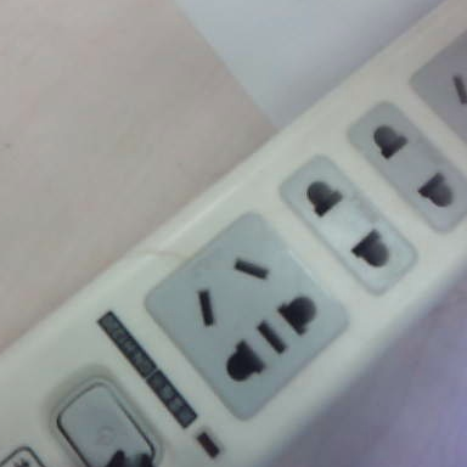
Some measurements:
Operator: Imagine someone sliding the power strip over to the button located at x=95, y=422. Right or left, in the image?
Robot: left
Operator: gripper goes 6 cm forward, fingertips past the power strip?
Robot: yes
Operator: If you start at the power strip and move toward the button in the picture, do you go down or up?
Robot: down
